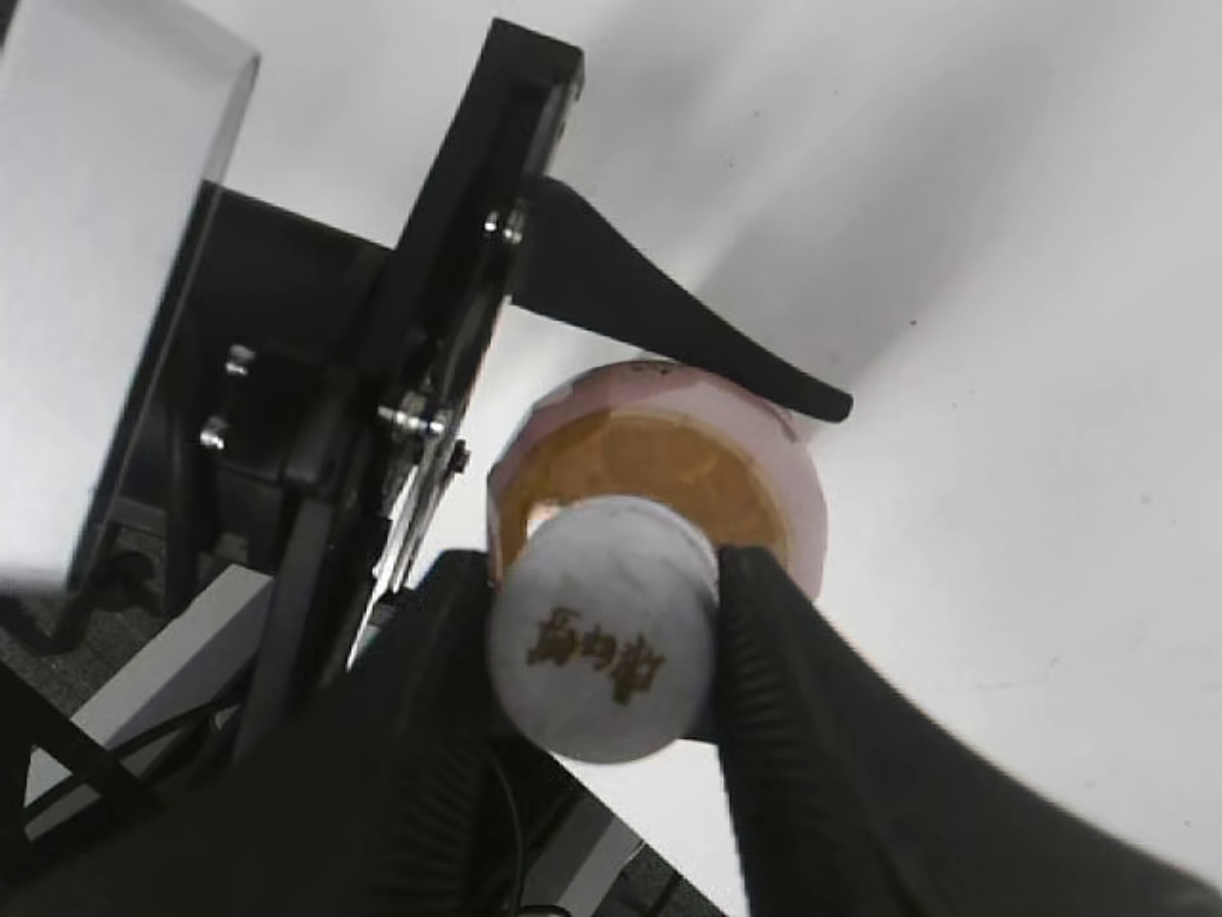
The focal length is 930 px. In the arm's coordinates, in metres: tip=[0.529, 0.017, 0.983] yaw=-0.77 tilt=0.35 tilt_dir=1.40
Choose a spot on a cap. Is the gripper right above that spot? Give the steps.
Cap: pixel (602, 656)
Going straight down, the gripper lands at: (606, 619)
Error right in the image ≈ 0.002 m
Error up in the image ≈ -0.001 m
Image right, in the arm's axes = (cos(yaw), sin(yaw)) = (cos(-0.77), sin(-0.77)) = (0.718, -0.696)
Image up, in the arm's axes = (-sin(yaw), cos(yaw)) = (0.696, 0.718)
Move = error right × image right + error up × image up = 0.002 × (0.718, -0.696) + (-0.001) × (0.696, 0.718) = (0.001, -0.002) m
Goal = tip + move = (0.529, 0.017) + (0.001, -0.002) = (0.530, 0.015) m
Distance to move = √(0.001² + (-0.002)²) = 0.002 m
Lined up (within 0.02 m)? 0.002 < 0.02, so yes
